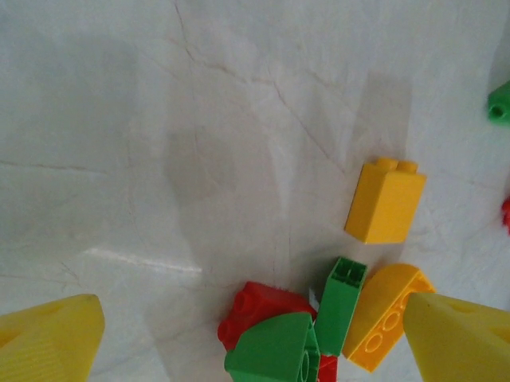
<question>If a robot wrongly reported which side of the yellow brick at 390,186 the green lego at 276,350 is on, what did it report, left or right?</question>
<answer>Right.</answer>
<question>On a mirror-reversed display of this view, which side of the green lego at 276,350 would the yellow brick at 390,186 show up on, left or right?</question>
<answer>Left.</answer>
